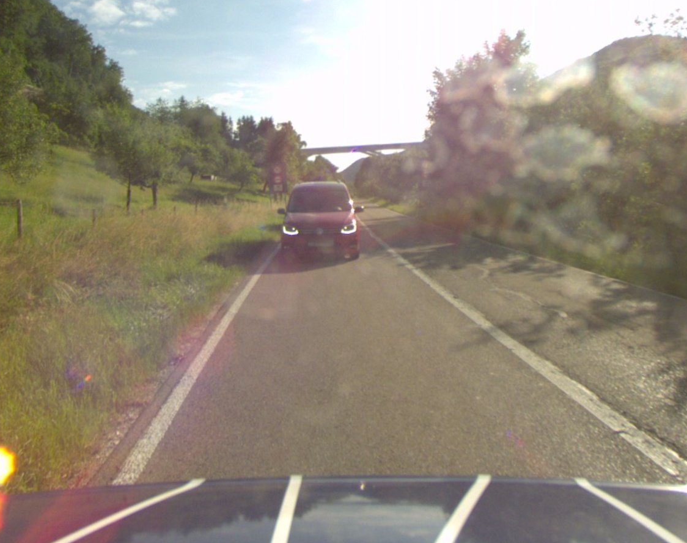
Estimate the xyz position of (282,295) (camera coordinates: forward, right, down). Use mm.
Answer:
(9046, -1023, 363)

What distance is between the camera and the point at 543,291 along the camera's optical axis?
29.6 feet

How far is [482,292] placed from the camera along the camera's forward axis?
9.05 metres

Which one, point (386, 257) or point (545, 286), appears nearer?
point (545, 286)

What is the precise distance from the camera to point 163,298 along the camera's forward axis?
8.48m

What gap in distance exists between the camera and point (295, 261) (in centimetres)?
1351

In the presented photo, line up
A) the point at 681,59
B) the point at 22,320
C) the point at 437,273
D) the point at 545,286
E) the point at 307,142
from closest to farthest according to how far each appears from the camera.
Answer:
the point at 22,320, the point at 545,286, the point at 437,273, the point at 681,59, the point at 307,142

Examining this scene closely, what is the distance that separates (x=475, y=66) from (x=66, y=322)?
916 inches

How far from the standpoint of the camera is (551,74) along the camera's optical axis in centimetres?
2606

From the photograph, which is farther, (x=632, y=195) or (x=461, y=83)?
(x=461, y=83)

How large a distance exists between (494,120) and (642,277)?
16.9 metres

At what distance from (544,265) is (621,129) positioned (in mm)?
9658

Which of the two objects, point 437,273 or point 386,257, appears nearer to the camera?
point 437,273

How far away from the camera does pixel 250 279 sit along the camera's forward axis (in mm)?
10943

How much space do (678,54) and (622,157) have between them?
3766 millimetres

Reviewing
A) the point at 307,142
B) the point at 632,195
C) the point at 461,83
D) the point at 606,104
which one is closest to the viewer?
the point at 632,195

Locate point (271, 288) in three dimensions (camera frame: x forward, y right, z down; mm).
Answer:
(9672, -1288, 263)

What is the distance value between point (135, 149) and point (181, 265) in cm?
1376

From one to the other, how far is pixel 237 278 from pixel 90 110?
50.4 meters

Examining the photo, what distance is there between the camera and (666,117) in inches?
691

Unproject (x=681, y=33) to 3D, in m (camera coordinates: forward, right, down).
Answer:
(15.94, 9.51, -6.79)

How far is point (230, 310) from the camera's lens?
8042 mm

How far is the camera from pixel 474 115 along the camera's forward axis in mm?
24321
